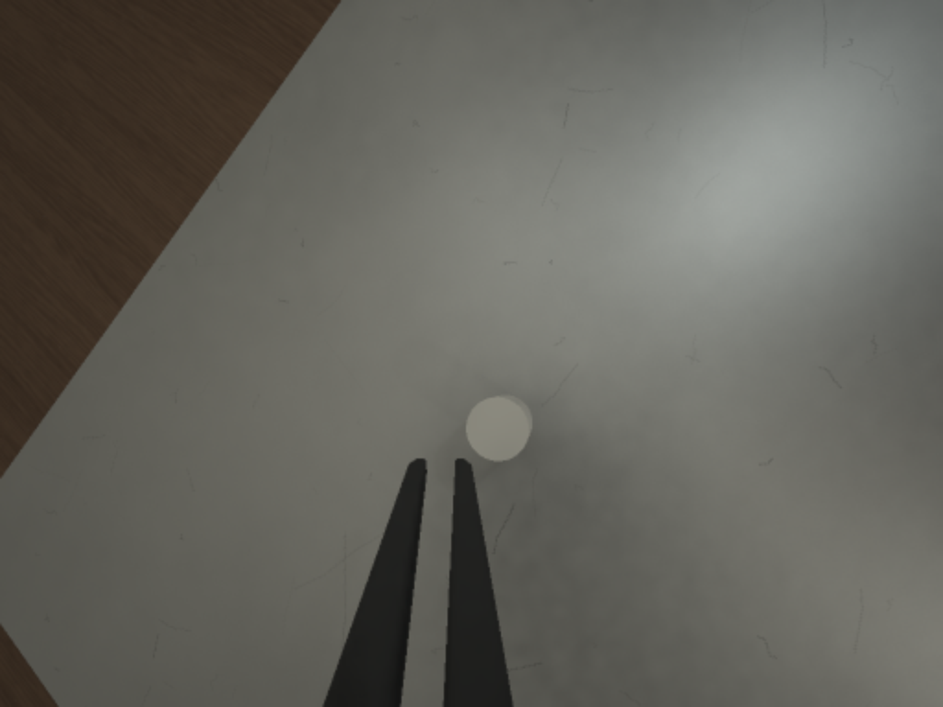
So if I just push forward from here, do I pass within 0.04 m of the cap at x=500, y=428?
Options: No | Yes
Yes
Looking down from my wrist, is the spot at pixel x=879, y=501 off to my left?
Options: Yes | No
No
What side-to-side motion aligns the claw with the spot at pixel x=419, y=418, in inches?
left by 0.5 in
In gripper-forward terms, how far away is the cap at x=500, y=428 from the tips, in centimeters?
2.0 cm
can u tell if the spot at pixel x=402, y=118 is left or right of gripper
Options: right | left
left
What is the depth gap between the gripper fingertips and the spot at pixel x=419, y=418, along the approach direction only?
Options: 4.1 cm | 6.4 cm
4.1 cm
